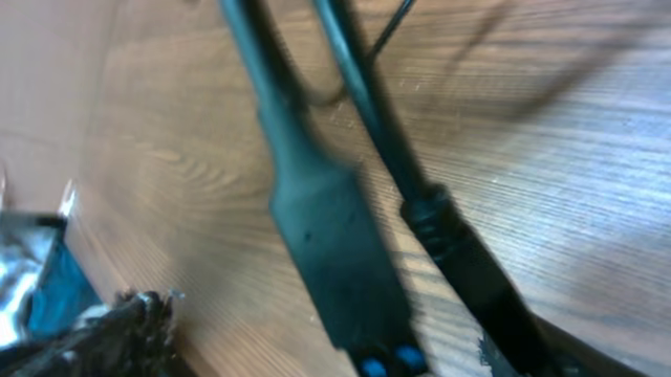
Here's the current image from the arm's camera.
Give the depth of pixel x=73, y=353 relative to the camera. (Unit: inches)

It's 2.4 in away.

Can you tell if pixel x=307, y=298 is more than 7 in away from the camera? (yes/no)

Yes.

Does pixel x=299, y=59 or pixel x=20, y=118 sit farther from the camera?

It would be pixel x=20, y=118.

What's the z-distance of pixel x=571, y=20 from the camera? (Unit: inches)

Close to 6.8 in.

From the camera, how far is pixel x=204, y=29? (Unit: inches)

Looks like 17.2 in.

Distance of pixel x=425, y=219 from the lens? (Unit: inches)

Somewhere near 3.1 in.

Tell me how far it is between pixel x=307, y=298 and pixel x=299, y=59. (Unit: inches)

It comes to 8.1 in.

